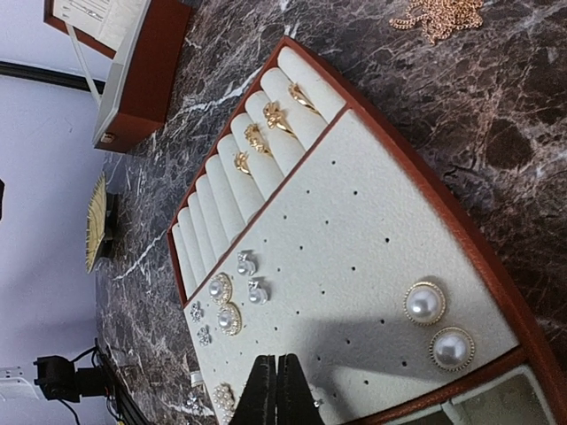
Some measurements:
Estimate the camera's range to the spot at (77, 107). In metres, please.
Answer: 0.723 m
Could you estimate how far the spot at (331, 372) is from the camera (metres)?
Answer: 0.090 m
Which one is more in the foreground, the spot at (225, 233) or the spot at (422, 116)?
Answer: the spot at (422, 116)
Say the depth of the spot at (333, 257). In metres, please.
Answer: 0.096 m
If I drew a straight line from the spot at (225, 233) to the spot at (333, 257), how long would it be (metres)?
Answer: 0.068 m
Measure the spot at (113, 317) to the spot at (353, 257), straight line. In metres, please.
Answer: 0.507 m
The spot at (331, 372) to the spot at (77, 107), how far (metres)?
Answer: 0.944 m
